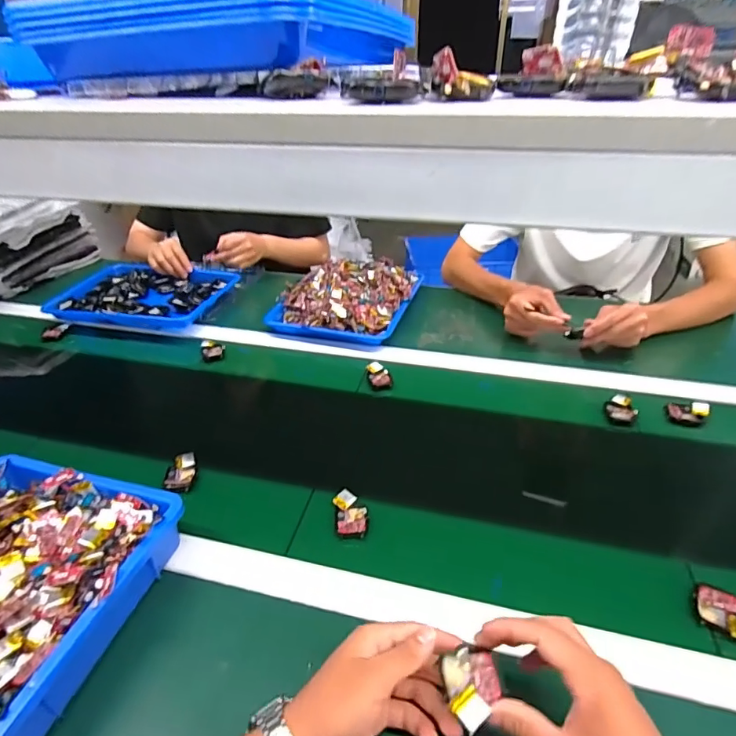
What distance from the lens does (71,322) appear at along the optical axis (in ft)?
2.949

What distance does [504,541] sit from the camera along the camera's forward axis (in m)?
0.490

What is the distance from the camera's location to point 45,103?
0.380 meters

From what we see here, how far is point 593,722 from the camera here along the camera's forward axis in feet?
0.944

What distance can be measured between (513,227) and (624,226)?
0.211 m

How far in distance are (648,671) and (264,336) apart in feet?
2.320

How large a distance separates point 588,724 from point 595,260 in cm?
87.6

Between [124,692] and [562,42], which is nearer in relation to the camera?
[124,692]

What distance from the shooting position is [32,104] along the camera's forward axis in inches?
14.65

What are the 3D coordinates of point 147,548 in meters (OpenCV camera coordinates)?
(-0.204, 0.167, 0.440)

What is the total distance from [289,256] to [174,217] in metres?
0.298

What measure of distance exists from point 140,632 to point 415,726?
259 mm

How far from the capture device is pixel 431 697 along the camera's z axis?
0.360 metres

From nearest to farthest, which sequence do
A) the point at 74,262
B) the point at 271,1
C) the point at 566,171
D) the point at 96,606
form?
the point at 271,1
the point at 96,606
the point at 566,171
the point at 74,262

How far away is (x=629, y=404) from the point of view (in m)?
0.672

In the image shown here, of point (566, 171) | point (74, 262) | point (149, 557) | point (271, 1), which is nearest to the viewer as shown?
point (271, 1)

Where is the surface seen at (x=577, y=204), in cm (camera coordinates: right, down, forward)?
(42.7, -33.4, 97.0)

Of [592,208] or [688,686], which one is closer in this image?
[688,686]

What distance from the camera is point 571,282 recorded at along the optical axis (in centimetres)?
102.1

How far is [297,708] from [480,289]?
0.802 metres

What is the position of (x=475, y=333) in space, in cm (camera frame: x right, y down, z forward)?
(19.9, -6.3, 88.2)

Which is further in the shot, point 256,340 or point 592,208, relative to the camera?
point 592,208

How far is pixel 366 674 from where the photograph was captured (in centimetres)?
33.0
